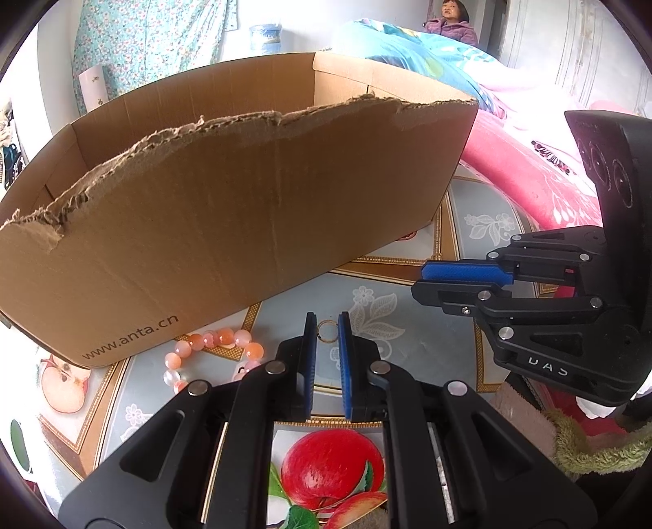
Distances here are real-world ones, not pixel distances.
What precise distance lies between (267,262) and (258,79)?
0.764ft

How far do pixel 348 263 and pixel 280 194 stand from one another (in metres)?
0.09

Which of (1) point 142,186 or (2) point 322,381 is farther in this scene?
(2) point 322,381

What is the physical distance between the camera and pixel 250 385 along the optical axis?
0.226 feet

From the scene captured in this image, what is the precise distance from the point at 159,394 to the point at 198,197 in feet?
0.38

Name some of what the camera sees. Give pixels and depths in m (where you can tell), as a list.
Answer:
- torn corrugated cardboard box [245, 195]: 0.087 m
- thin metal ring [326, 328]

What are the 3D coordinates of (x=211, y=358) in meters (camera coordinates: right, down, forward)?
(-0.066, 0.057, 0.123)

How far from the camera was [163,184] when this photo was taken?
0.06 meters

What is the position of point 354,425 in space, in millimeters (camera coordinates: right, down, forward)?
(13, 84, 106)

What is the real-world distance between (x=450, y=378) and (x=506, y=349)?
0.174 feet

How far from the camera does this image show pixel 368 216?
0.14 metres

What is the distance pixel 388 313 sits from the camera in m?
0.15

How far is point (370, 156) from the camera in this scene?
106 mm

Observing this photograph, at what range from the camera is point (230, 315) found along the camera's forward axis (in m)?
0.14

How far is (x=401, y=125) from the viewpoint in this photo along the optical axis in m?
0.10

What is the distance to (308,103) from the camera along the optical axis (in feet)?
0.91

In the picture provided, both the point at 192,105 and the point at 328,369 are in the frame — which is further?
the point at 192,105

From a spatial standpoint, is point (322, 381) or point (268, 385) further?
point (322, 381)
